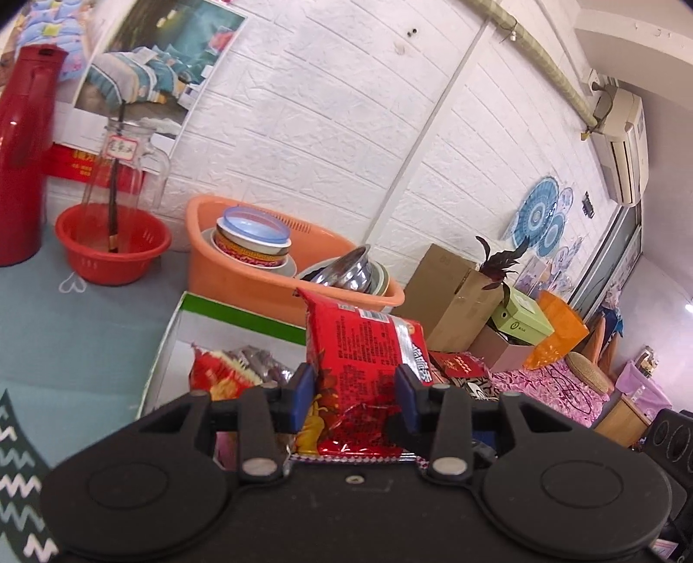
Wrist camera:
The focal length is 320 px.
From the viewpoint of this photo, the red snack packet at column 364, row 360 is 16 centimeters away.
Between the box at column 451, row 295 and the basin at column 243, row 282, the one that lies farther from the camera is the box.
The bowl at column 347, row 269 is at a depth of 42 centimeters.
